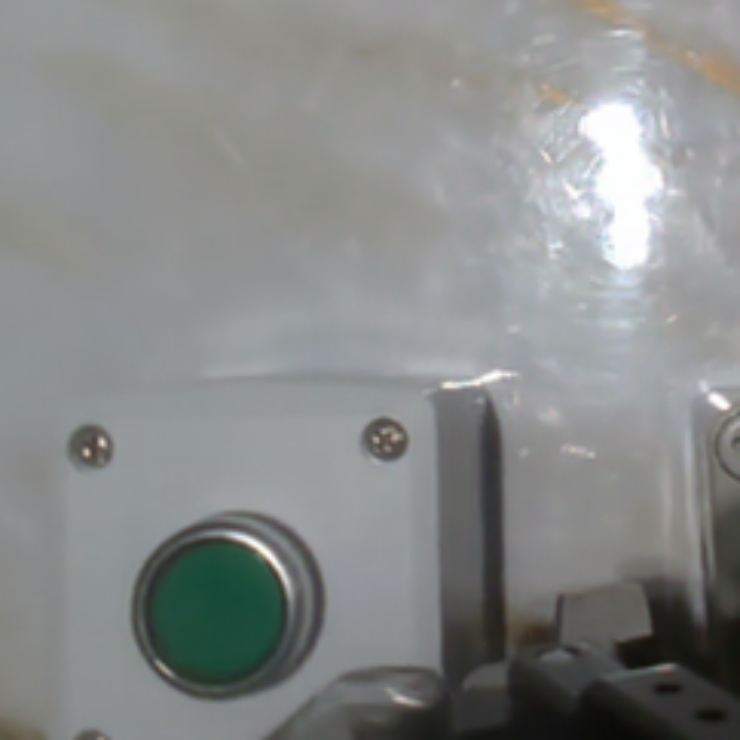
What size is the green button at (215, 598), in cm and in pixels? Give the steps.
Actual size ≈ 2.4 cm
Opposite edges: (215, 542), (215, 686)
Apparent size = 686 − 542 = 144 px
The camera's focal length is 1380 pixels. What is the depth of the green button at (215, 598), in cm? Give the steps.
Distance = focal length × actual size / apparent size = 1380 × 2.4 / 144 = 23.0 cm
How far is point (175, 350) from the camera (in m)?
0.32
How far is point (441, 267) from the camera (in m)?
0.31
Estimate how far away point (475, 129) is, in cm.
31.4
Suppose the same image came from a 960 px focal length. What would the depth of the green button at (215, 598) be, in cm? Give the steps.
Distance = focal length × actual size / apparent size = 960 × 2.4 / 144 = 16.0 cm
